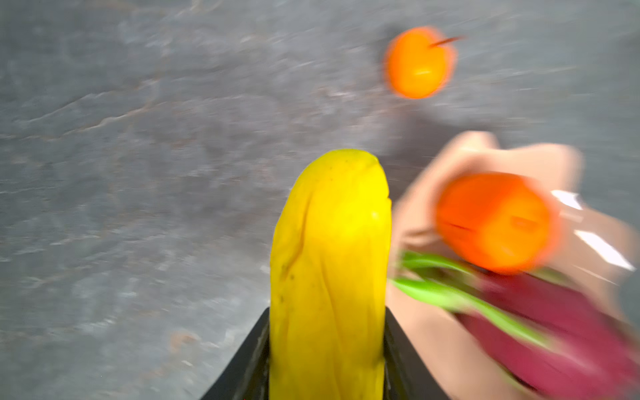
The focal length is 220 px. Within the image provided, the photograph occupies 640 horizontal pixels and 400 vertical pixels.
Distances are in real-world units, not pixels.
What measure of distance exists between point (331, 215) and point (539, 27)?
439 mm

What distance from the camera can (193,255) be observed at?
18.4 centimetres

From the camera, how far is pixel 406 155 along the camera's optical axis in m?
0.238

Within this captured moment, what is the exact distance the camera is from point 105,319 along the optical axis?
0.546ft

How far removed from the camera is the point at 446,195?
0.188m

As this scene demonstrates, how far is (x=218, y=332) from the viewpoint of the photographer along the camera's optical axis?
18.1 cm

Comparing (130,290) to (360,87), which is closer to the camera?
(130,290)

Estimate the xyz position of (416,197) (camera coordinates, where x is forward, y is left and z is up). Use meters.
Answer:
(0.181, -0.075, -0.003)

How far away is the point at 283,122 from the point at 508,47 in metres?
0.310

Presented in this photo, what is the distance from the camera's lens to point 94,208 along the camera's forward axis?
17.2 cm

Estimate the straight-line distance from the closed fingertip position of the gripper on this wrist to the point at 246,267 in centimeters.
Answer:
11.8

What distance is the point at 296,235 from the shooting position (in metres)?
0.068

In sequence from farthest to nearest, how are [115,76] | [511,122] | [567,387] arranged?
[511,122]
[115,76]
[567,387]

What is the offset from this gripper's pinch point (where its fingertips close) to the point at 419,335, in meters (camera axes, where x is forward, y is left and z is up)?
(0.103, -0.086, -0.067)

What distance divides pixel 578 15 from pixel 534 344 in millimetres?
452

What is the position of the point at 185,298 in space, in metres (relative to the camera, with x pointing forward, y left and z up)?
(0.179, 0.111, -0.079)

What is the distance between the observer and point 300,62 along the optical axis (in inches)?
8.79

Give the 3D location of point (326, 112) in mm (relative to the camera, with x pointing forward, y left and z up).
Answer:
(223, -3, 75)

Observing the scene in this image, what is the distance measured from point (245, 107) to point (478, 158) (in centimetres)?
21.1

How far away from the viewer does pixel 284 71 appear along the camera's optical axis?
0.718 ft

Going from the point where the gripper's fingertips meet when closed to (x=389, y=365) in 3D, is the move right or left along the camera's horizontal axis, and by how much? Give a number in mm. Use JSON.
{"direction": "right", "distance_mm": 23}

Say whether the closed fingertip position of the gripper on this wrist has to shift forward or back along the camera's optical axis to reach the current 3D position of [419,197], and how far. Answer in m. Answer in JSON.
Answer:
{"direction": "forward", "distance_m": 0.089}

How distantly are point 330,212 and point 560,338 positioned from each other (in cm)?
19.1

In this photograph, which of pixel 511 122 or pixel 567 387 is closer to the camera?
pixel 567 387

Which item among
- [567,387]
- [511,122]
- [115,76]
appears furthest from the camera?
[511,122]

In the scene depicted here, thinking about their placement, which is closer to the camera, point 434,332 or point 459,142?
point 459,142

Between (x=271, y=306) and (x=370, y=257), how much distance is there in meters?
0.036
